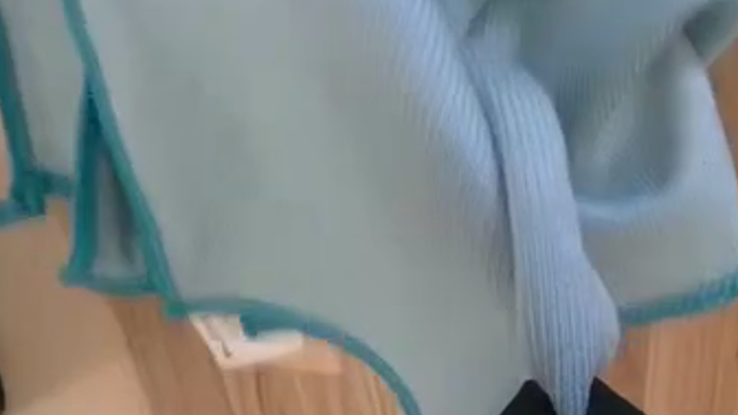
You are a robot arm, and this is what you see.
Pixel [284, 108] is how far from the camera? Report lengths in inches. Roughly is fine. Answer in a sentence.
The camera is 7 inches from pixel [284, 108].
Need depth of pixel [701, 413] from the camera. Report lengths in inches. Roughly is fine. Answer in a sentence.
That's 7 inches.
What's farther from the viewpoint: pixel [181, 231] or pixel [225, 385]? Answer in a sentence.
I'd go with pixel [225, 385].
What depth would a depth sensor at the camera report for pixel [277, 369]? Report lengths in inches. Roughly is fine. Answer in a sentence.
That's 9 inches.
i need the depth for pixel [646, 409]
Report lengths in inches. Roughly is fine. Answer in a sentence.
I'd estimate 7 inches.
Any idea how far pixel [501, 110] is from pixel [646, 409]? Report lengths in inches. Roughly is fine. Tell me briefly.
4 inches
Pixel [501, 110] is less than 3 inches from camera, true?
no
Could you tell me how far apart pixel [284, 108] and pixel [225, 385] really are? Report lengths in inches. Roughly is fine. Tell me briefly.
About 4 inches.
